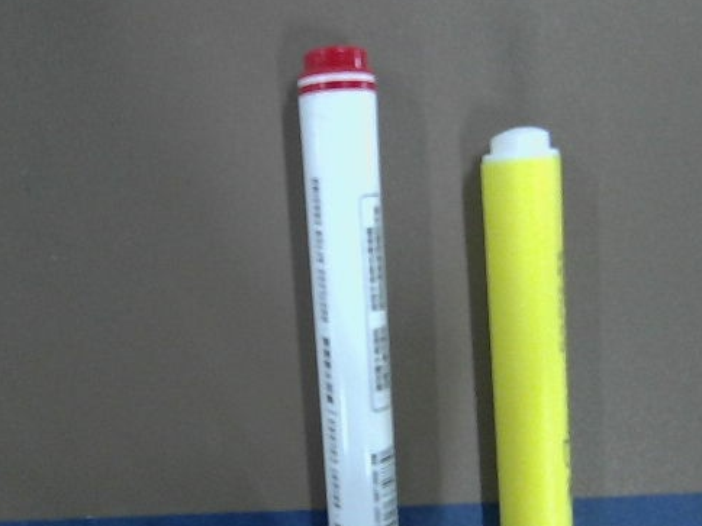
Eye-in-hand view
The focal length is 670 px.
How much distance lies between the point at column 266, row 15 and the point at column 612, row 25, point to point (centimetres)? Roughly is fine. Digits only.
7

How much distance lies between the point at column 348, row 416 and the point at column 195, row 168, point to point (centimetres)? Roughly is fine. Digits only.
6

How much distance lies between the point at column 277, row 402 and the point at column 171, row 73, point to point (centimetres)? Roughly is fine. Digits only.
7

